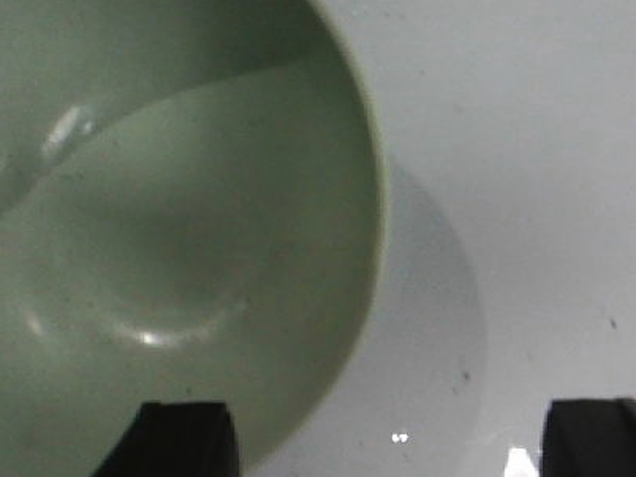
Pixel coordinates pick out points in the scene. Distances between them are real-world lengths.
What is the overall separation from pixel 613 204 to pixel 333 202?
8.1cm

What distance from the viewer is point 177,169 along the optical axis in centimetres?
23.6

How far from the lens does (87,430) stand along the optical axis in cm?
20.8

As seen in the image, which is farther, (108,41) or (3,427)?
(108,41)

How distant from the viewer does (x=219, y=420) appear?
4.08 inches

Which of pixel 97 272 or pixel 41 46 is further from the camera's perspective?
pixel 97 272

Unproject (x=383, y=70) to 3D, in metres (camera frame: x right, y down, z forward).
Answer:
(0.019, -0.049, 0.229)

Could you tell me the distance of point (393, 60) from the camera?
22.8 cm

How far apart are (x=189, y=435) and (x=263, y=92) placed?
0.443ft

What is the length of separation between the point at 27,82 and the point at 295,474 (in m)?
0.133

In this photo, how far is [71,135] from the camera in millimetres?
239

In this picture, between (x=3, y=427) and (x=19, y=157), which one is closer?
(x=3, y=427)

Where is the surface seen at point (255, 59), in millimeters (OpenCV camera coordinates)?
(-17, -48, 213)

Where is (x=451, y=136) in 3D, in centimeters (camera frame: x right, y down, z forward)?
(3.9, -3.0, 22.5)

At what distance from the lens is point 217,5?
0.203 m

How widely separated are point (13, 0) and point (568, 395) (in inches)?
7.12

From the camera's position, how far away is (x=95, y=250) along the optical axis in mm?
237

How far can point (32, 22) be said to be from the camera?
211mm

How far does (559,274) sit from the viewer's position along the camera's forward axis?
0.219 meters

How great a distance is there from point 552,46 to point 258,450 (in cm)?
13.8

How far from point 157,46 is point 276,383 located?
0.324 ft
